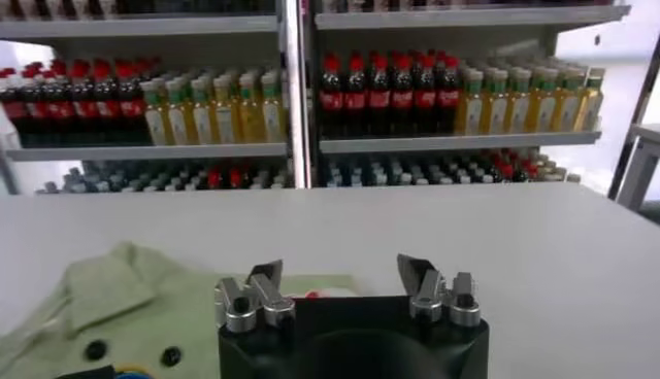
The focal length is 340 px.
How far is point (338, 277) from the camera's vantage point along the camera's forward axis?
34.9cm

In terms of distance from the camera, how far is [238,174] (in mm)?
1131

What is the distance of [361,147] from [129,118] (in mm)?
722

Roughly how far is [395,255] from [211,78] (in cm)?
94.9

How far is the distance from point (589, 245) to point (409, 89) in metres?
0.736

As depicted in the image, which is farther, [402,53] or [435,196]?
[402,53]

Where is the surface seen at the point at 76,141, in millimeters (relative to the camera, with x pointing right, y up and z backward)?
(-816, 165, -1075)

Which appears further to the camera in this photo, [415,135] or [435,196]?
[415,135]

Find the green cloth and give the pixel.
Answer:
(98, 303)

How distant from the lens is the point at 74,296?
0.324 metres

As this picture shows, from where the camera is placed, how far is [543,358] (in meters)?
0.260

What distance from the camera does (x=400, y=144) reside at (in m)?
1.057

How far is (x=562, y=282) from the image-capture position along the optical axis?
0.338 m

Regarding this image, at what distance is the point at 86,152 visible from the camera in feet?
3.487

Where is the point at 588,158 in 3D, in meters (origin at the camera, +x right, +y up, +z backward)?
(1.234, 0.172, -1.645)

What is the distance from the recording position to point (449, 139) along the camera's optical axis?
3.449 ft

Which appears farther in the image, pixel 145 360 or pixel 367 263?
pixel 367 263

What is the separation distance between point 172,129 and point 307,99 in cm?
45.5
